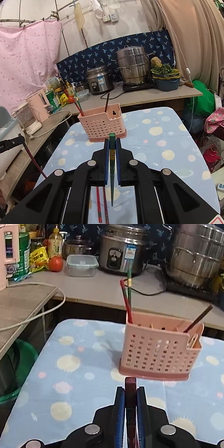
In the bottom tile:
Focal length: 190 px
<question>For a two-finger grasp, how wide is the pink perforated plastic utensil basket @ (159,351)?</question>
<answer>18.0 cm</answer>
<question>distance from camera to the pink perforated plastic utensil basket @ (159,351)?</question>
<answer>42.9 cm</answer>
